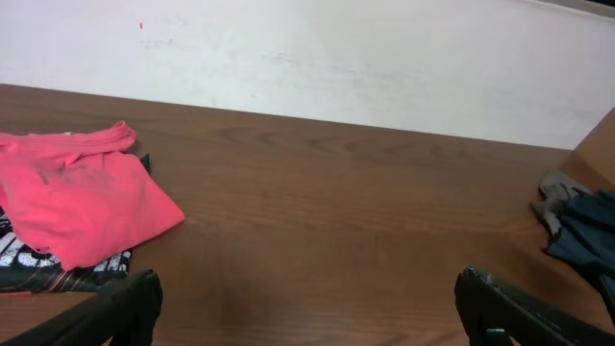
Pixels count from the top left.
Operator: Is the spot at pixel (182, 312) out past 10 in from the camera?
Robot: Yep
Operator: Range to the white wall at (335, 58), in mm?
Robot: 696 mm
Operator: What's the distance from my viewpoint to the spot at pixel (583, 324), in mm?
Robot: 61 mm
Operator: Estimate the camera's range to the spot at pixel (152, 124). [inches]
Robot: 25.5 in
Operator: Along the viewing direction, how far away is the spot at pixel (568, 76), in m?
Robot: 0.799 m
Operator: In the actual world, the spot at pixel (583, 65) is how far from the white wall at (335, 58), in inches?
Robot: 25.3 in
